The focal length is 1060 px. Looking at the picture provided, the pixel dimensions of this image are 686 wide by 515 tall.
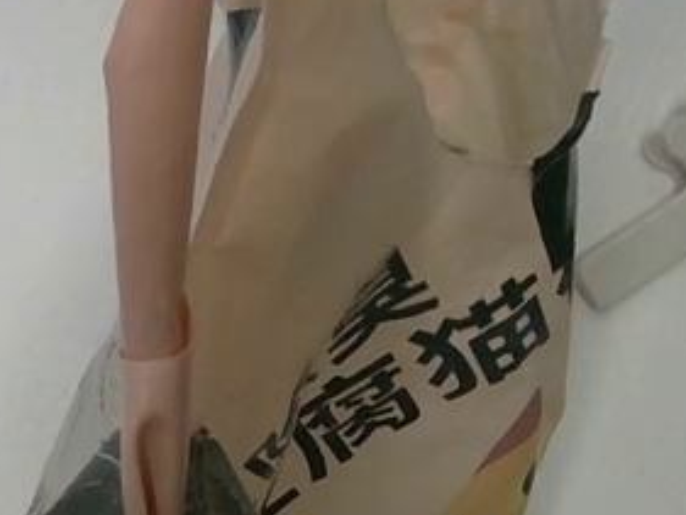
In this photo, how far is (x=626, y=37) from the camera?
0.431m

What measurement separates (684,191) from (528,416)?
6.86 inches

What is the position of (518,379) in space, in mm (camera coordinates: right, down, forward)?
(40, 29, 254)

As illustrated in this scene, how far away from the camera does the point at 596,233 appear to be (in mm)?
405

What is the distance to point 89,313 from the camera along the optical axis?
0.394 metres

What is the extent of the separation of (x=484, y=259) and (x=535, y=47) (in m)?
0.045

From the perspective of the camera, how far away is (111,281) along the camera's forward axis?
0.399 metres

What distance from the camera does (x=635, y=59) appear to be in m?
0.428

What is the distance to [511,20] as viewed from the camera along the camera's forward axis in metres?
0.218

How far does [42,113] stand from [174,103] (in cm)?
34.3

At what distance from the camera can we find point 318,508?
25.3 centimetres

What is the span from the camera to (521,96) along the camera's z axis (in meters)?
0.222

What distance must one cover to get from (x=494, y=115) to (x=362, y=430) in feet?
0.253

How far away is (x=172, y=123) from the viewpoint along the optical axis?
0.325 ft

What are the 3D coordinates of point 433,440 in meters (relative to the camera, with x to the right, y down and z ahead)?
(0.021, 0.044, 0.255)

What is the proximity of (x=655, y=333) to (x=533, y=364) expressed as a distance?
0.154m

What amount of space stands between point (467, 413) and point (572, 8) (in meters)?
0.094

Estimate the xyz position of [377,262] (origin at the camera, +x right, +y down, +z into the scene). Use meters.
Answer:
(0.006, 0.001, 0.218)
